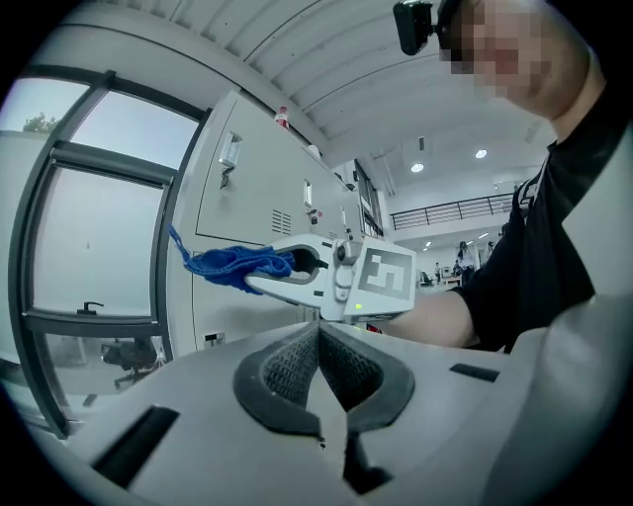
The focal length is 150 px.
1. What's the depth of point (430, 246) in this frame in metres? Leave out the unit.
4.49
2. Let me know the depth of point (431, 219). (Unit: metres) Leave out the unit.
4.12
3. how far away is point (432, 178) from point (377, 255)
(Unit: metres) Leave out the unit.
6.03
4. Estimate, in the real 3D scene, the distance from point (190, 295) to point (430, 246). (Unit: metres) Leave out the unit.
5.99
